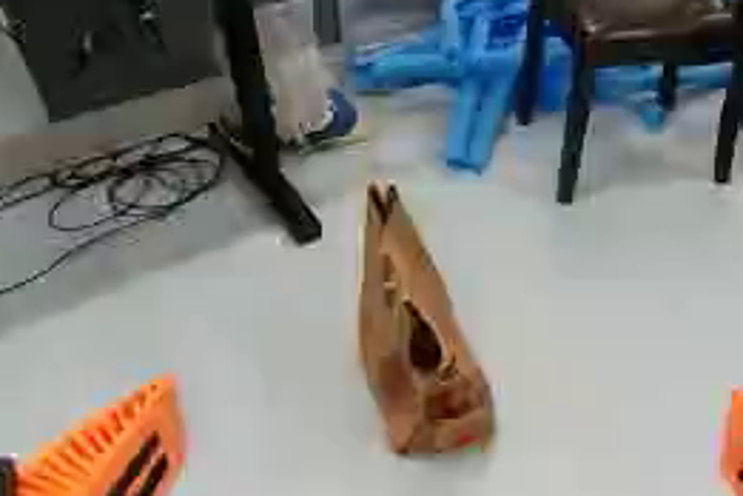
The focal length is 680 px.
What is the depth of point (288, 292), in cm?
142.8
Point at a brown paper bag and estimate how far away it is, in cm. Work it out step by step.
Position in the image: (431, 394)
Edge pixels: (367, 208), (451, 447)
Span in the image = sqrt((451 - 367)^2 + (447 - 208)^2) = 253 px
Real span ≈ 41.6 cm
Distance from the camera = focal length * real span / span in the image = 680 * 41.6 / 253 = 111.8 cm
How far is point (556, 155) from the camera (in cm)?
183.0
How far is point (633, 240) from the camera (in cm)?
156.6
